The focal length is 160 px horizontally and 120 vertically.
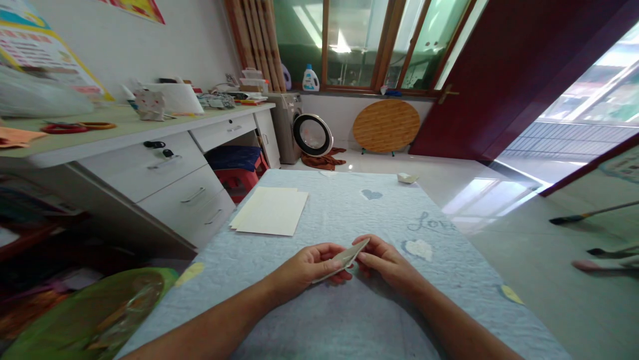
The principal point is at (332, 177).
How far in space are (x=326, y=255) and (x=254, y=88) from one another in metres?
1.548

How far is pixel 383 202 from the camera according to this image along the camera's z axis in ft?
1.619

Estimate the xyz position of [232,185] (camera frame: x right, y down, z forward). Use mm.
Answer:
(-889, 94, 1377)

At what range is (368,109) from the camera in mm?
1844

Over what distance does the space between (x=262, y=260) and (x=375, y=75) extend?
2.321 meters

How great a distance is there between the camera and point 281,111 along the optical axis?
1.307m

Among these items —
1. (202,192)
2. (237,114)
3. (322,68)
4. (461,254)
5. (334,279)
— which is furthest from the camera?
(322,68)

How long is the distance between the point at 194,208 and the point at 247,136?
0.737 meters

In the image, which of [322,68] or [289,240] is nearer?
[289,240]

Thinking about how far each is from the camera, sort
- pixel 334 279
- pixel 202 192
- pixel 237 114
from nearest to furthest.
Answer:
1. pixel 334 279
2. pixel 202 192
3. pixel 237 114

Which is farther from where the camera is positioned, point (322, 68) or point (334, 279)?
point (322, 68)

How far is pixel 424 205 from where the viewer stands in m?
0.491

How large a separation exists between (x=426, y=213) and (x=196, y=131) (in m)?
0.890

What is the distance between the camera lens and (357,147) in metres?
2.272

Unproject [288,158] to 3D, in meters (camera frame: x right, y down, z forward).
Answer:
(-0.485, -0.273, 1.694)

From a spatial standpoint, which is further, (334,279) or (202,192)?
(202,192)

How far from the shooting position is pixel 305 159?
1849 mm

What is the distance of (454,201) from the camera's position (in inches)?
160.20

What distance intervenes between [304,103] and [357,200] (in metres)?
1.884

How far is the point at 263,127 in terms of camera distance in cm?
109.7

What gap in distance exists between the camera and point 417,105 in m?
1.828

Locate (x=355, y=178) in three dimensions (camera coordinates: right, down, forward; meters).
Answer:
(0.092, 0.005, 0.617)

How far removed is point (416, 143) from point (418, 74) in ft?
3.588
